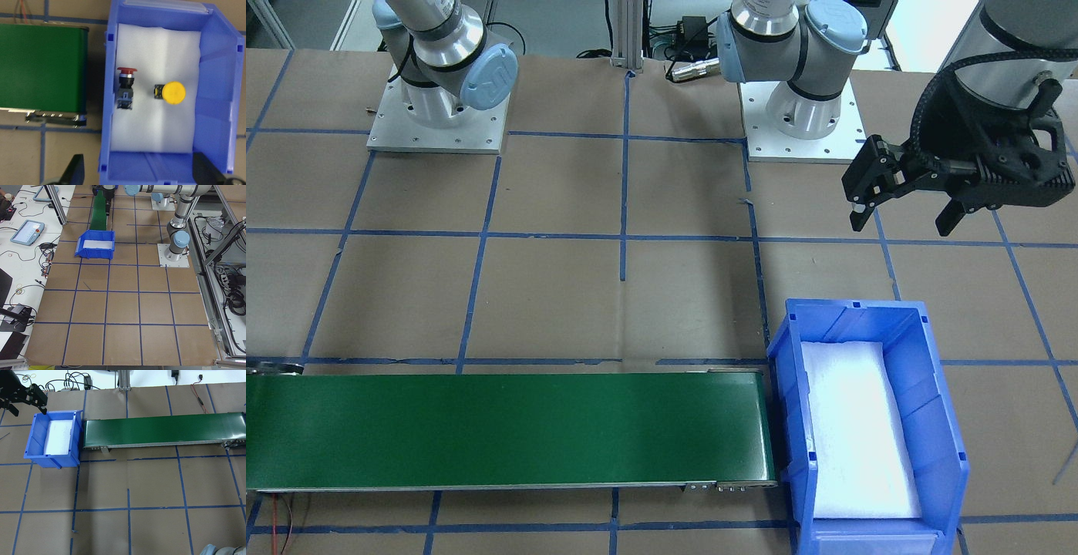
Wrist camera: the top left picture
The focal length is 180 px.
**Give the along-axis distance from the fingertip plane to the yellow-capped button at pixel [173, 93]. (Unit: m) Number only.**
0.137

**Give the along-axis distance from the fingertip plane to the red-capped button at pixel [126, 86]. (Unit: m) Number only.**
0.174

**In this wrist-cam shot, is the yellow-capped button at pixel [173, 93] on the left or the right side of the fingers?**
right

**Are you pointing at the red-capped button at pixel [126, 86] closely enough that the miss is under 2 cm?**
no

